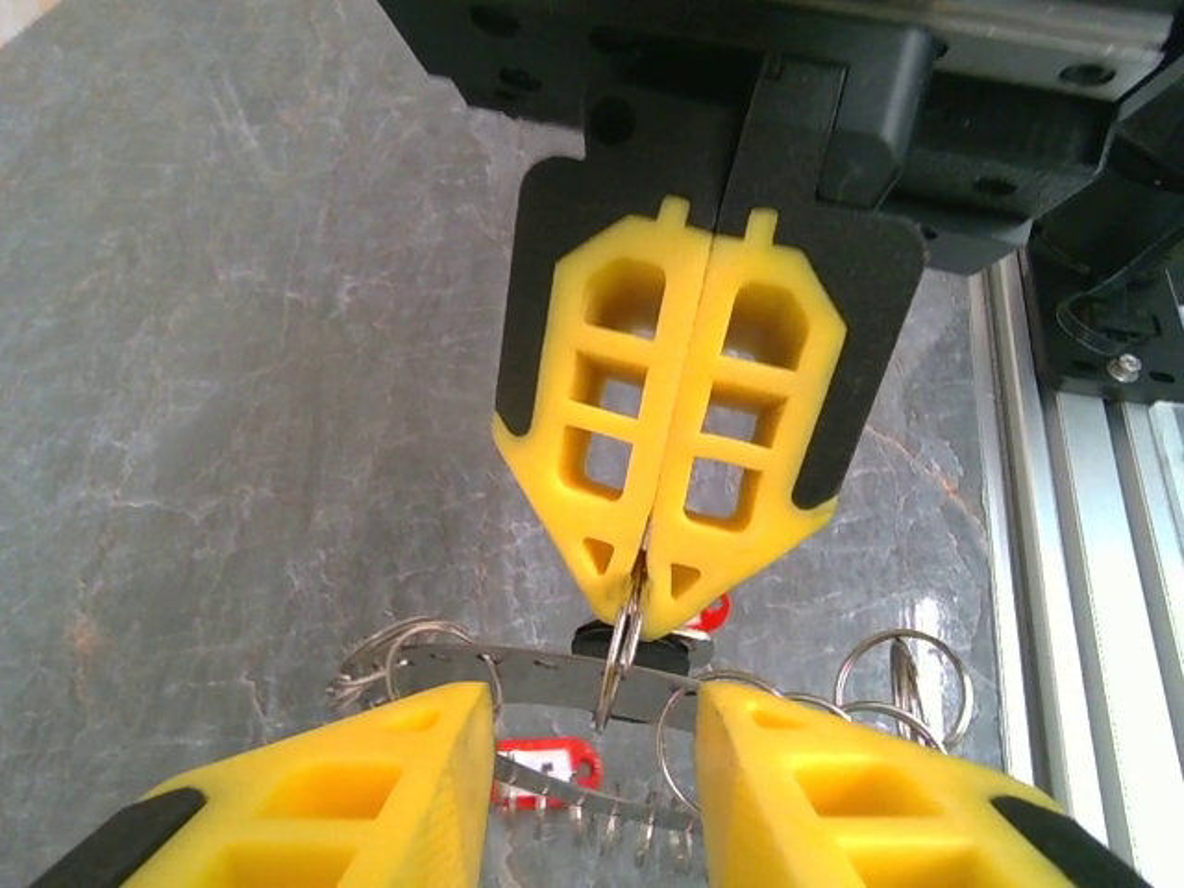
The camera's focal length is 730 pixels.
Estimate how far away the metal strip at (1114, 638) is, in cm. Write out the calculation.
True size ~ 2.9 cm
Edges: (1080, 644), (1150, 632)
Size in the image = sqrt((1150 - 1080)**2 + (644 - 632)**2) = 71 px
Distance from the camera = focal length * true size / size in the image = 730 * 2.9 / 71 = 29.8 cm
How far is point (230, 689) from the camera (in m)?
0.280
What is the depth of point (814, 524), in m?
0.102
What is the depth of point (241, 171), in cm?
46.3
